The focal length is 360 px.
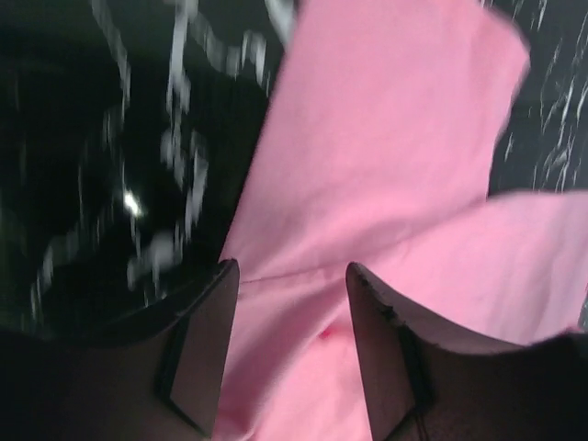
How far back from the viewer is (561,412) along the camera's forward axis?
0.040 m

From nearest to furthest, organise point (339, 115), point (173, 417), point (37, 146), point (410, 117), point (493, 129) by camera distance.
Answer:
point (173, 417) → point (37, 146) → point (339, 115) → point (410, 117) → point (493, 129)

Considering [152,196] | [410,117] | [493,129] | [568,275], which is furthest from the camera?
[568,275]

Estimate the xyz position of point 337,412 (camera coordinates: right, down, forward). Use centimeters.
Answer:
(2.6, 11.5, 21.7)

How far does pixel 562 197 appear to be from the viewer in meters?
0.366

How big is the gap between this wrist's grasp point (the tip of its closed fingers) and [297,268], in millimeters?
25

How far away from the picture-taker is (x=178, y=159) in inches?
5.09

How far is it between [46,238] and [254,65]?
0.094 meters

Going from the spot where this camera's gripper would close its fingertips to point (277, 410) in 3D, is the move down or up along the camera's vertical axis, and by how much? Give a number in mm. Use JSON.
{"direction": "down", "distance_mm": 80}

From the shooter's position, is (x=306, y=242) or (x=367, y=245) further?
(x=367, y=245)

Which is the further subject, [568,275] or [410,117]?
[568,275]

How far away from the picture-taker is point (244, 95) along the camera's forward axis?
137mm

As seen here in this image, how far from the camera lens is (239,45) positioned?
130mm

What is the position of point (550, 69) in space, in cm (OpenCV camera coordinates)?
(19.9, -12.0, 27.5)

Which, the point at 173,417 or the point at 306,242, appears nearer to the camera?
the point at 173,417

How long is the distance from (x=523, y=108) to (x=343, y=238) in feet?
0.631

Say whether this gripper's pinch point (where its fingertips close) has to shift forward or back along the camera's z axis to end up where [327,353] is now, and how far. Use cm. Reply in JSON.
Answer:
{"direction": "forward", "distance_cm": 5.2}

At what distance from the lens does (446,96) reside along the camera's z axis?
205mm

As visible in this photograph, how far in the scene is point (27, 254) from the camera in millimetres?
110

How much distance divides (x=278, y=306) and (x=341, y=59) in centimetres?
11.7

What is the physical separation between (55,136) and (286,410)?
169 millimetres

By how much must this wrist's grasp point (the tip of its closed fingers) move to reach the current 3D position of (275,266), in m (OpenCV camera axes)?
(-0.007, 0.000, 0.016)

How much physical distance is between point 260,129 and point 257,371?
0.113 metres

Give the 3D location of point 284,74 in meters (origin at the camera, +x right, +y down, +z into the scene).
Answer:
(-0.004, -0.060, 0.144)

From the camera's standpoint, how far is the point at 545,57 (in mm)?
265

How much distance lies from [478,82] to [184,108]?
184mm

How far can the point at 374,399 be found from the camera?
0.106 meters
